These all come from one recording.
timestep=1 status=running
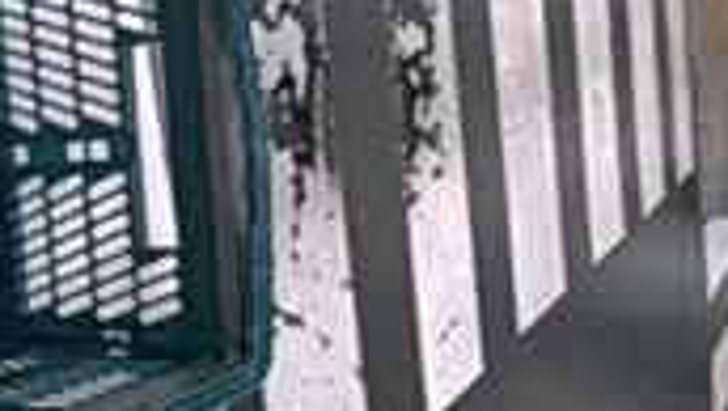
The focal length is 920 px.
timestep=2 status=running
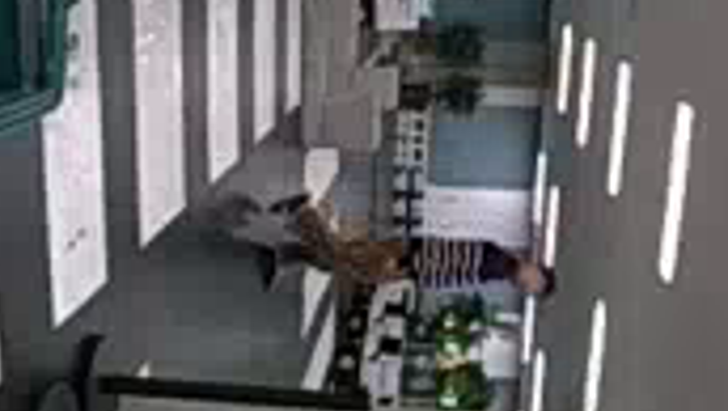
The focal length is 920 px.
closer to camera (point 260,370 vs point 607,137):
Point 260,370.
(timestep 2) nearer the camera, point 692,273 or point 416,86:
Point 692,273.
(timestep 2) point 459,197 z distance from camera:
1220 cm.
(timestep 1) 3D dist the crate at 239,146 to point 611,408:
422 cm.
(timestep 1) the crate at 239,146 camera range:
36 cm.
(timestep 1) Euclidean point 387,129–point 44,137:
200 cm.
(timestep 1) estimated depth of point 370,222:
232 cm.
